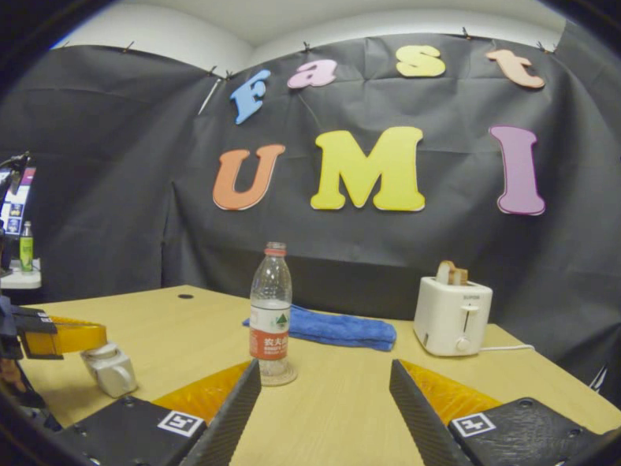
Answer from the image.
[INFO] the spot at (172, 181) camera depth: 1208 mm
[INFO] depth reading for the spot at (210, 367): 338 mm
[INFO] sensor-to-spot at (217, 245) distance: 977 mm
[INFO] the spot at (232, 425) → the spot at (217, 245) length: 969 mm
